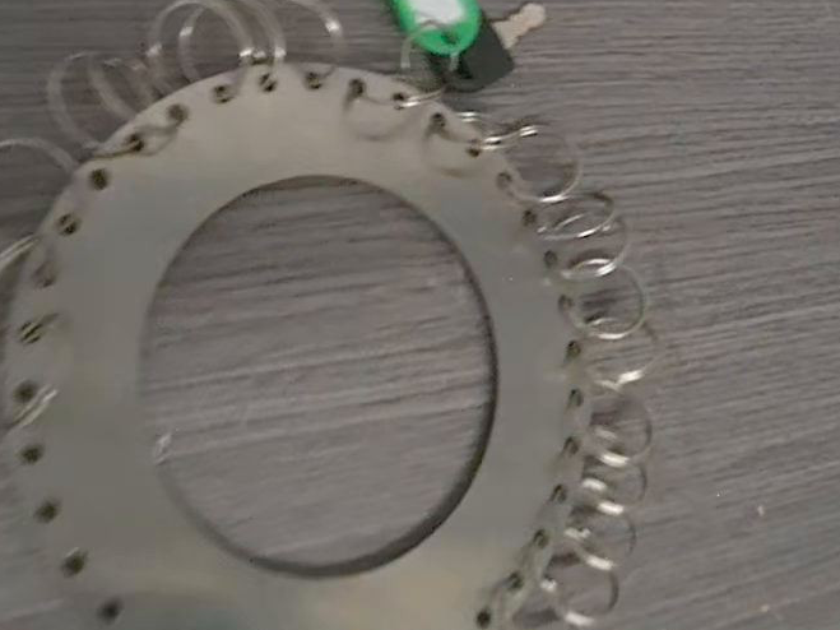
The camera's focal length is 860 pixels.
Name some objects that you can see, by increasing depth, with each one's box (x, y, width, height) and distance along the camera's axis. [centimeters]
- small metal ring: [588, 381, 66, 88]; 22.5 cm
- small metal ring: [534, 190, 88, 52]; 23.6 cm

